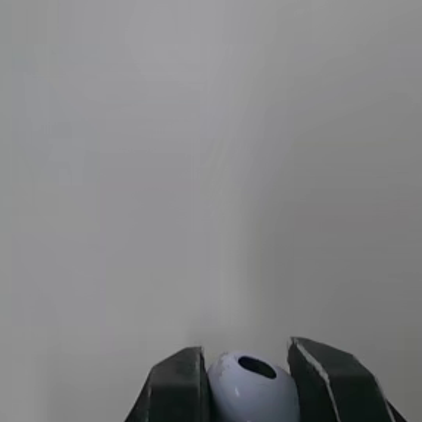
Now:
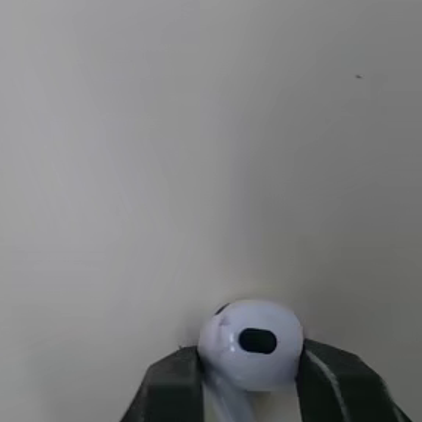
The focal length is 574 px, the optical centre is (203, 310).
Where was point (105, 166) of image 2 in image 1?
[226, 205]
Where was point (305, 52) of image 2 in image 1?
[415, 144]
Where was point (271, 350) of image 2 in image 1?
moved
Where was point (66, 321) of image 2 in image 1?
[156, 338]
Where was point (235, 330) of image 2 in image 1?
moved
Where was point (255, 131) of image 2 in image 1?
[362, 200]
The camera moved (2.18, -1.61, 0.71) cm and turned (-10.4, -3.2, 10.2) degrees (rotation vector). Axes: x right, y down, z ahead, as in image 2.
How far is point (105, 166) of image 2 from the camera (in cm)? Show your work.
Match in image 1: (226, 205)
Lens distortion: small
Corrected for the turn = (226, 205) rotated by (10.4, 3.2, -10.2) degrees = (231, 87)
Shift in x = 231 − 105 = 126 px
Pixels from centre = 231 − 203 = 28 px
Depth = (focal length × move right − pixels from centre × move ahead) ÷ shift = (574 × 2.18 − 28 × 0.71) ÷ 126 = (1251.32 − 19.88) ÷ 126 = 1231.44 ÷ 126 = 9.8 cm
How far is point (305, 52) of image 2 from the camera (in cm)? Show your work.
Match in image 1: (415, 144)
Lens distortion: small
Corrected for the turn = (415, 144) rotated by (10.4, 3.2, -10.2) degrees = (425, -24)
Shift in x = 425 − 305 = 120 px
Pixels from centre = 425 − 203 = 222 px
Depth = (focal length × move right − pixels from centre × move ahead) ÷ shift = (574 × 2.18 − 222 × 0.71) ÷ 120 = (1251.32 − 157.62) ÷ 120 = 1093.7 ÷ 120 = 9.1 cm
